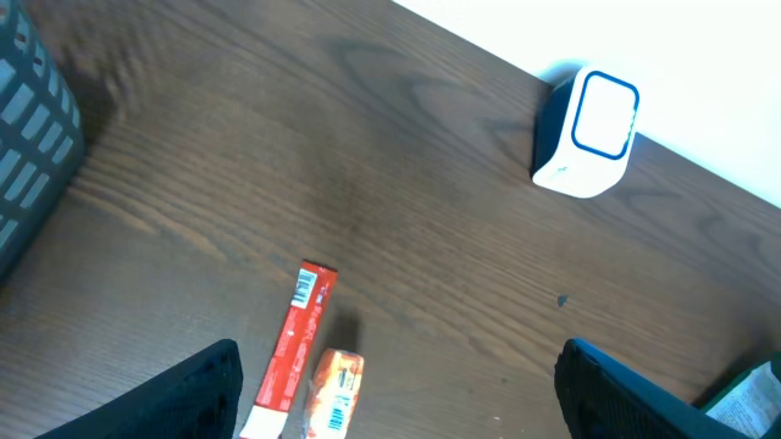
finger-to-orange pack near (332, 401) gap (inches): 9.0
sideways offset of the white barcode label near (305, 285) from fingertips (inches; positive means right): -3.0
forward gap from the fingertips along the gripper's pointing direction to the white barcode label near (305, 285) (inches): 8.6
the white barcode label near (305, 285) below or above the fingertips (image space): above
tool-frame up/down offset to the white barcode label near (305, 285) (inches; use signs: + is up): -5.3
